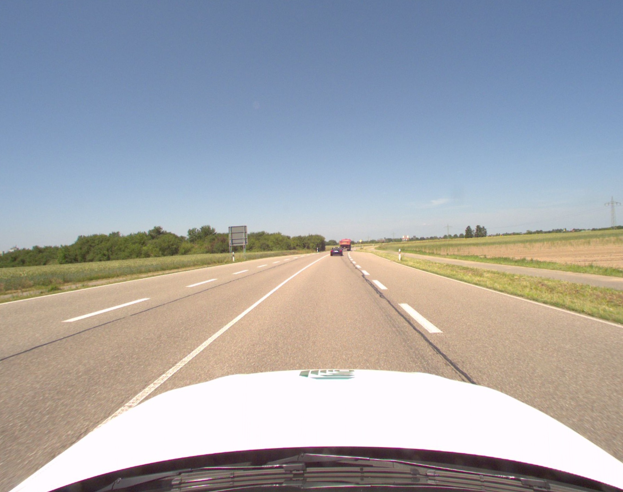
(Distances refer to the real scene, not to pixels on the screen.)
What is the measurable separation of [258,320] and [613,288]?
1071cm

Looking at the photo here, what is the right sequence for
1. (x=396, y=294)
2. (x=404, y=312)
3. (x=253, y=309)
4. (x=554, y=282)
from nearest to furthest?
(x=404, y=312) → (x=253, y=309) → (x=396, y=294) → (x=554, y=282)

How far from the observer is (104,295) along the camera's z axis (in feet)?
37.0

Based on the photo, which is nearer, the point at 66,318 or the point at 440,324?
the point at 440,324

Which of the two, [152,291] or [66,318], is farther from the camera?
[152,291]

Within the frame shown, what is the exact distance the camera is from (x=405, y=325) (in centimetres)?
649

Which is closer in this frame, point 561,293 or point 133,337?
point 133,337

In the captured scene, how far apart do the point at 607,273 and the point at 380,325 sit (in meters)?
14.2

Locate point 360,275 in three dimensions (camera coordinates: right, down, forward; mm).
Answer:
(2519, 1474, 17129)

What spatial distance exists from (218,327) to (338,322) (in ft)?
7.56

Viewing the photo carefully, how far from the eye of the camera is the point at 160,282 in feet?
51.1

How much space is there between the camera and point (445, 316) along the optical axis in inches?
280

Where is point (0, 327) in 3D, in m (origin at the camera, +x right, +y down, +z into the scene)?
(-6.18, 1.60, 6.93)

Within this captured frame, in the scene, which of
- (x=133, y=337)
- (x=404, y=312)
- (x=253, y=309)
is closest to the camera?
(x=133, y=337)

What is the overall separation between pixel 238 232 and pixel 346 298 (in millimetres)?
33524

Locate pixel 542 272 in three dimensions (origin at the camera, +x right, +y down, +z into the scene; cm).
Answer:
(1121, 127, 1600)

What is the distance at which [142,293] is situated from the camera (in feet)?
38.4

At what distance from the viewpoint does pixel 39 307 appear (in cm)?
920

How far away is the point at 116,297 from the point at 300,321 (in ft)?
23.5

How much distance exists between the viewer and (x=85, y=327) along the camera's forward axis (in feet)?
22.4

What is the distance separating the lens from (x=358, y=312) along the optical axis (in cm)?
767

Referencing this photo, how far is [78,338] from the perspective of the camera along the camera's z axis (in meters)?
5.91

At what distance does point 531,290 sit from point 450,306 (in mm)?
4678
